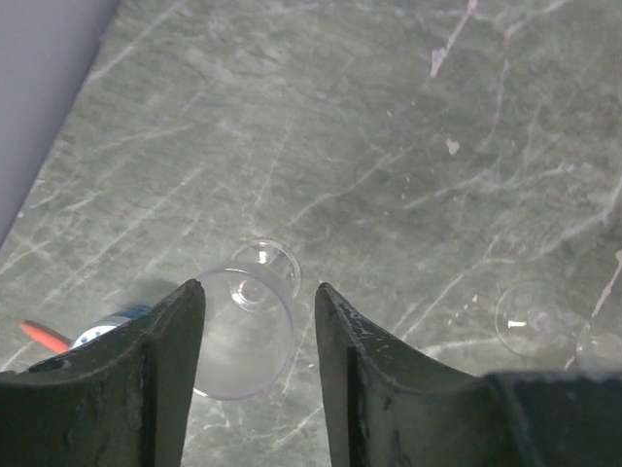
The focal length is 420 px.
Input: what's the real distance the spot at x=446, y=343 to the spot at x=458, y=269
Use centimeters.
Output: 6.7 centimeters
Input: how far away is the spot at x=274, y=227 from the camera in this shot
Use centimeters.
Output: 37.4 centimeters
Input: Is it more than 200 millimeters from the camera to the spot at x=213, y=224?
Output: yes
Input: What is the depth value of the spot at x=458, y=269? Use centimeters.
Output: 38.2 centimeters
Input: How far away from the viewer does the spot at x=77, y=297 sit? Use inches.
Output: 14.4 inches
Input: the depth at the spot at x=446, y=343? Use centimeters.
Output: 38.1 centimeters
